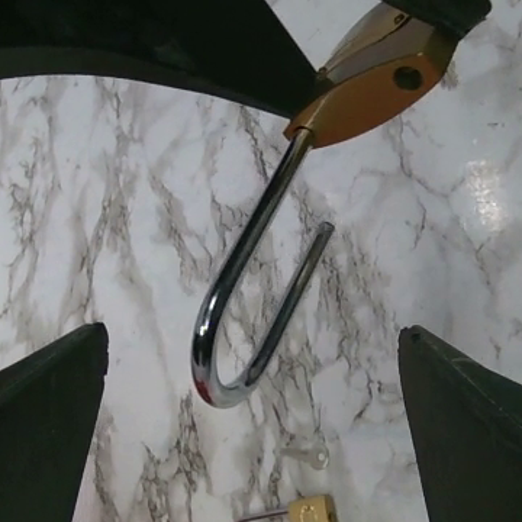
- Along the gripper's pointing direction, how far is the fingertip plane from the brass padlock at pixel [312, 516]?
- 1 inch
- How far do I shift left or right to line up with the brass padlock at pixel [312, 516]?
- right: 1 inch
